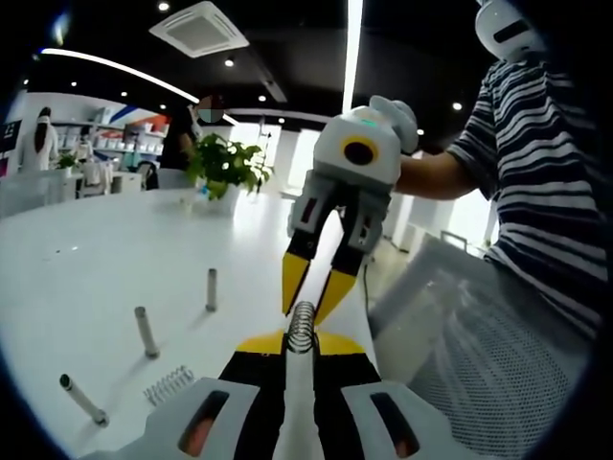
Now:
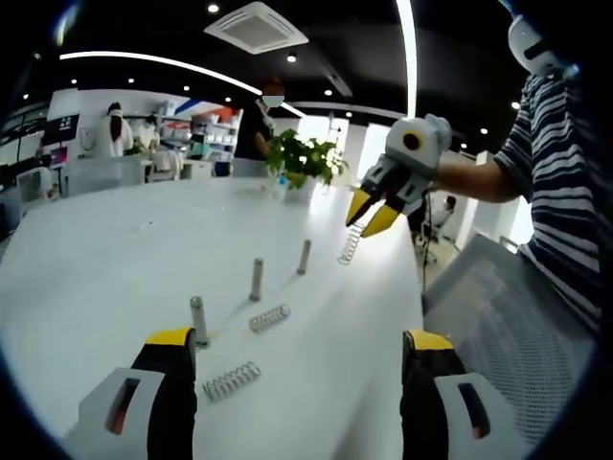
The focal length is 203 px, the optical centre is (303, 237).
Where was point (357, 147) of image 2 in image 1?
[288, 152]
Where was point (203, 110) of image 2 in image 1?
[138, 118]
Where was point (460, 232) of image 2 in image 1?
[396, 228]
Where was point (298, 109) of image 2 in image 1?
[232, 117]
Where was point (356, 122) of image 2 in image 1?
[289, 128]
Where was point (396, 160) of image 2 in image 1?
moved
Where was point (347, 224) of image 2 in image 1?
moved
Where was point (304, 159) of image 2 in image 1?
[226, 166]
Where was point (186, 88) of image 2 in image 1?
[123, 94]
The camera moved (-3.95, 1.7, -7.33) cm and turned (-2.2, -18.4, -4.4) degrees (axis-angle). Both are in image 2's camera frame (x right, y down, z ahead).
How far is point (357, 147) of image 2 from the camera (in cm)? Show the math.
In image 1: (288, 152)
Lens distortion: too large to triangulate
Depth by eye ~ 472.5 cm
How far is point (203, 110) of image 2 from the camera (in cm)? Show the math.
In image 1: (138, 118)
Lens distortion: too large to triangulate
Depth by eye ~ 394.3 cm
